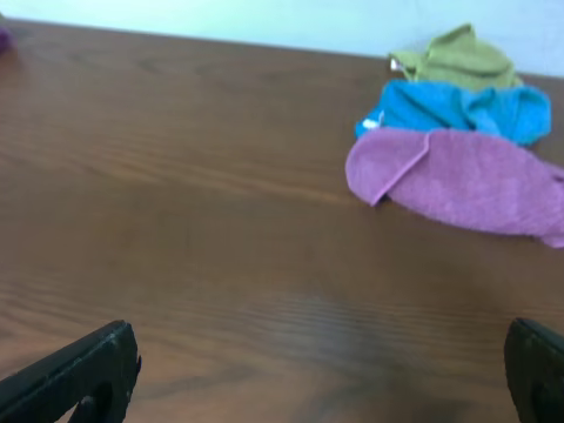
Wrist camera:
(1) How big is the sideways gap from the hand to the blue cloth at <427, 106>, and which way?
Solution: 135 mm to the right
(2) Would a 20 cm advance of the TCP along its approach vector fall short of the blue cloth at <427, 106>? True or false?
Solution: true
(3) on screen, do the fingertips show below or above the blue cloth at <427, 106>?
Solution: below
